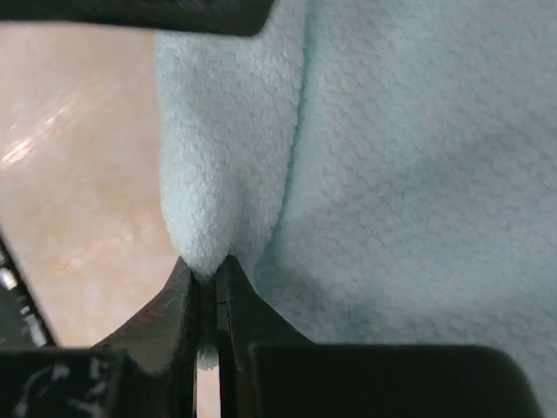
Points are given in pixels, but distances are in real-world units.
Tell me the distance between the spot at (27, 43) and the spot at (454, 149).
It comes to 6.7 inches.
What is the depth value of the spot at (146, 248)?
The depth is 7.1 inches.
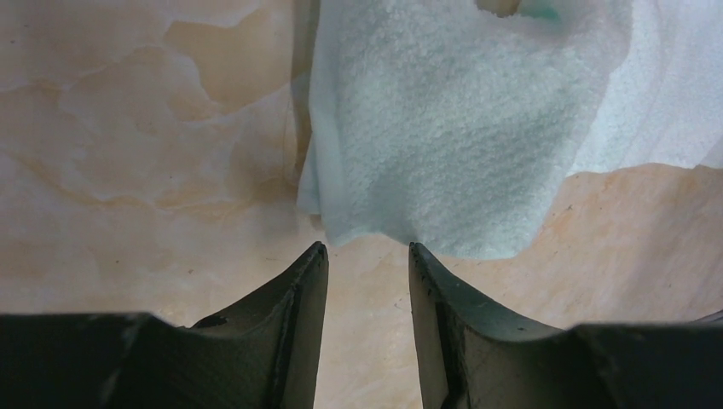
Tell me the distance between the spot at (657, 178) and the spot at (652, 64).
It comes to 5.6 inches.
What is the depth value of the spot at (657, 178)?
The depth is 11.8 inches.
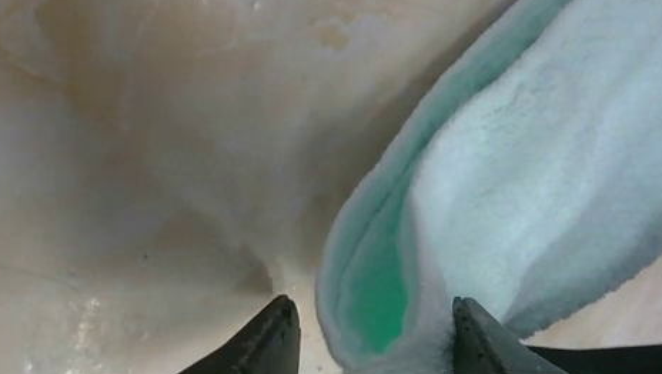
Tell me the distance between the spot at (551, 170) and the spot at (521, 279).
It comes to 1.4 inches.
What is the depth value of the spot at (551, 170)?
The depth is 6.3 inches.
